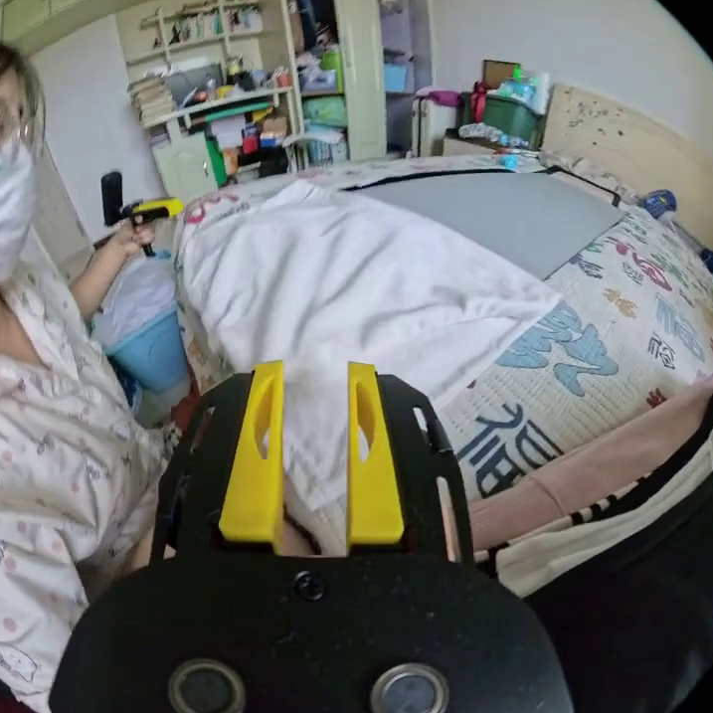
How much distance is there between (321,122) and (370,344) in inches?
137.41

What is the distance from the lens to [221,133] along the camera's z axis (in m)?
2.336

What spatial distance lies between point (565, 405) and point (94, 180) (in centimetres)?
431.5

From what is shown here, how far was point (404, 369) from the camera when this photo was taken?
13.69 inches

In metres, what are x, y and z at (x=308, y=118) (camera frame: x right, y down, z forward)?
(-0.434, -2.700, 2.532)

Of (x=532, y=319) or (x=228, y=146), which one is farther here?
(x=228, y=146)

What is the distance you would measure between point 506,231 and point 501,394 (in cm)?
46.8

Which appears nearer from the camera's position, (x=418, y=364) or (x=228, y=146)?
(x=418, y=364)

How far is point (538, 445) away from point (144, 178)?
4169 mm

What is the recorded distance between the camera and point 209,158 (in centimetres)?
227.7

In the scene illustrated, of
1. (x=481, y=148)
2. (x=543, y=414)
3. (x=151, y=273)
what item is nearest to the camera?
(x=543, y=414)

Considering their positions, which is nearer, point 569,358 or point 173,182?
point 569,358

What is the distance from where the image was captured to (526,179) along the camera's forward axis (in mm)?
1128

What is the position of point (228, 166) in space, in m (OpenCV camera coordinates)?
(-1.404, -2.241, 2.642)

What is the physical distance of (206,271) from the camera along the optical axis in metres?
0.531

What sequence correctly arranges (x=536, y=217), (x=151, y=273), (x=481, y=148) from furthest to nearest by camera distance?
(x=481, y=148) → (x=151, y=273) → (x=536, y=217)

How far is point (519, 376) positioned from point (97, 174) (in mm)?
4224

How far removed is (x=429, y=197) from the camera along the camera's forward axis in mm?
731

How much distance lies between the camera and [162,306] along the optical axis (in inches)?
36.03

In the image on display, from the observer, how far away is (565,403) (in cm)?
31.5

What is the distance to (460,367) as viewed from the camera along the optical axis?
0.350 m

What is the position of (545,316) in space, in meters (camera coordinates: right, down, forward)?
(0.314, -0.068, 0.415)

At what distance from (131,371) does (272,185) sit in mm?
948
